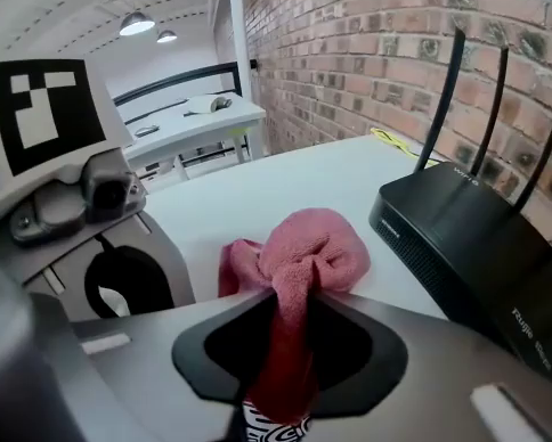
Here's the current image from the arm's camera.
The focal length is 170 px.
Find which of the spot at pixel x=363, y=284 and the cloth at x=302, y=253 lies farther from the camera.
The spot at pixel x=363, y=284
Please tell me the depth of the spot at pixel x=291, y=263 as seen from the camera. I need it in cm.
10.4 centimetres
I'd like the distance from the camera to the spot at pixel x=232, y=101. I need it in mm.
721 millimetres
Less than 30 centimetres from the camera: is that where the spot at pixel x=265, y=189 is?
Yes
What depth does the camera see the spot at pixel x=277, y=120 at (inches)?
44.0 inches
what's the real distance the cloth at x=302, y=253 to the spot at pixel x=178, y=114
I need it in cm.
93.8 centimetres
